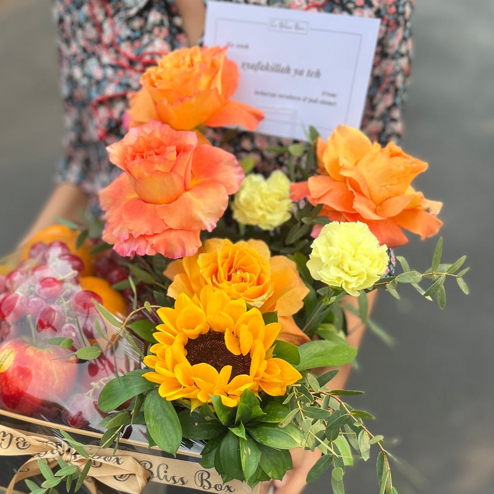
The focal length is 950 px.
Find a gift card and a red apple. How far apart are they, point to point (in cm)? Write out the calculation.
Gift card: at (297, 65), depth ≈ 89.6 cm
Red apple: at (31, 376), depth ≈ 76.6 cm
Difference in the image plane ≈ 36.4 cm
Depth difference = 89.6 − 76.6 = 13.0 cm
Straight-line distance = √(difference in the image plane² + depth difference²) = √(36.4² + 13.0²) = 38.7 cm
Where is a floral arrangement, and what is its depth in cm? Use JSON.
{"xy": [215, 291], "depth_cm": 69.6}
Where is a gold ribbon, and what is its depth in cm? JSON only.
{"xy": [51, 451], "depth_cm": 75.4}
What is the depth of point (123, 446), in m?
0.756
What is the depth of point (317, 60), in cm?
89.3
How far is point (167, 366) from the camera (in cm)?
68.7
